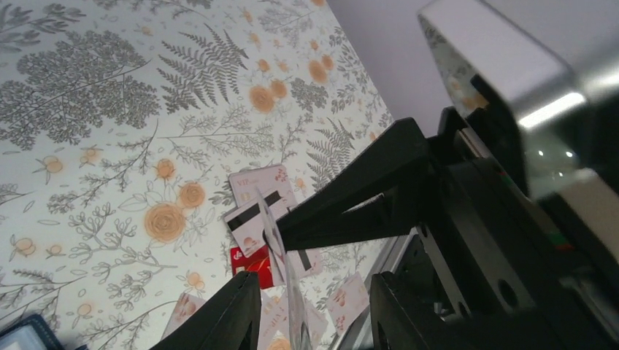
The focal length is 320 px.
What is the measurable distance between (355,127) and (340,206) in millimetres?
469

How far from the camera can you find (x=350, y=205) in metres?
0.130

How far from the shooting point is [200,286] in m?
0.327

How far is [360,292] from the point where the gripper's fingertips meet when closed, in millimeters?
424

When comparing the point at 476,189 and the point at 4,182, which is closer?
the point at 476,189

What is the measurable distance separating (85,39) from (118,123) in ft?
0.295

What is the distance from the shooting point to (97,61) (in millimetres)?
313

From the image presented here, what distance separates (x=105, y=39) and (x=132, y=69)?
0.121 feet

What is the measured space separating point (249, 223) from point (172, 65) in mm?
206

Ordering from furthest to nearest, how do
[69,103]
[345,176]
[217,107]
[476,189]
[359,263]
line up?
1. [359,263]
2. [217,107]
3. [69,103]
4. [345,176]
5. [476,189]

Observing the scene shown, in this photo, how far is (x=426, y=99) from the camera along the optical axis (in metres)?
0.673

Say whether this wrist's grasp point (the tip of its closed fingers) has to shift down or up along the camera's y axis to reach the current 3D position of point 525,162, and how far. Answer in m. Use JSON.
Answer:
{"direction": "up", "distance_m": 0.037}

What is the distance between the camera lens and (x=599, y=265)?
8.4cm

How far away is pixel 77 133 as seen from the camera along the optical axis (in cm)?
28.7

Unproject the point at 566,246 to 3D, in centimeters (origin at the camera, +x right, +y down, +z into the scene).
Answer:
(7.3, 2.1, 8.9)

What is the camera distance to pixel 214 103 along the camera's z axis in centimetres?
39.3

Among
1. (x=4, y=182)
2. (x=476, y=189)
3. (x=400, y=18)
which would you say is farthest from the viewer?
(x=400, y=18)

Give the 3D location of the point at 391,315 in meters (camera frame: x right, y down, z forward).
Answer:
(0.019, 0.032, 0.072)

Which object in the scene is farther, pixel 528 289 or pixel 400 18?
pixel 400 18

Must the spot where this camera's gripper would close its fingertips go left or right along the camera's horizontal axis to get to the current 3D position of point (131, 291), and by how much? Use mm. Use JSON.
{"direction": "left", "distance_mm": 165}

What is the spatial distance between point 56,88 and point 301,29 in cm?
37.9

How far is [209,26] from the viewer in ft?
1.365

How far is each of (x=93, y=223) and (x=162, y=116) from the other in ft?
0.424

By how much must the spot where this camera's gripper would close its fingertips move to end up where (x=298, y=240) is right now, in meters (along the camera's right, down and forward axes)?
(-0.007, -0.005, 0.047)

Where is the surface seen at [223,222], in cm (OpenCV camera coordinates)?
(-10.1, 5.6, 36.2)

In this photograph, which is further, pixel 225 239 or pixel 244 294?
pixel 225 239

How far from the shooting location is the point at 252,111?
431mm
